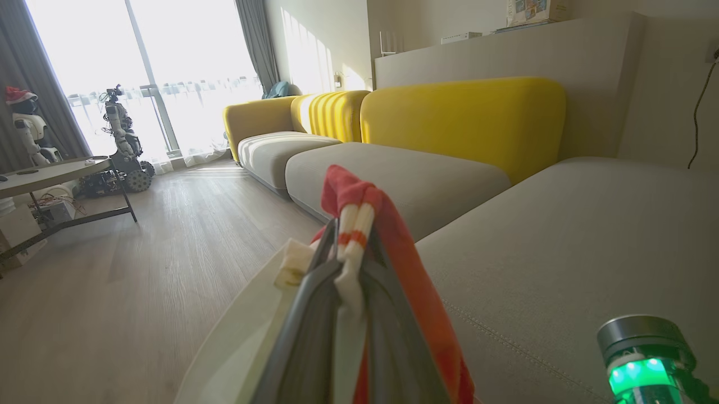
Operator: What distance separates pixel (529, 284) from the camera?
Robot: 0.470 metres.
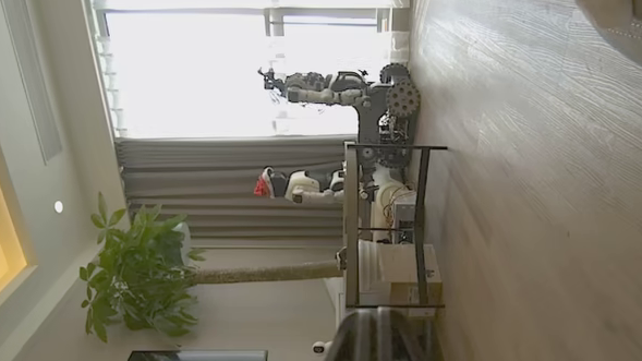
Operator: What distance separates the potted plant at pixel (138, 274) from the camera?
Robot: 4.063 metres.
